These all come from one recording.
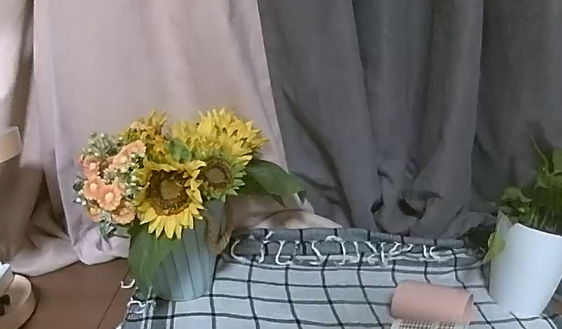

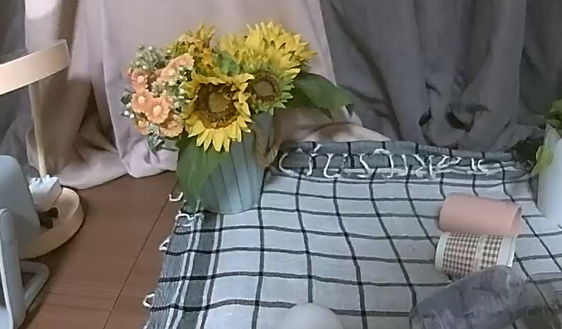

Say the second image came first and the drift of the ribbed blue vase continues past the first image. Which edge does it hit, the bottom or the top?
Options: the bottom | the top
the bottom
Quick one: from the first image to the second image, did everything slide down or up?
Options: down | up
up
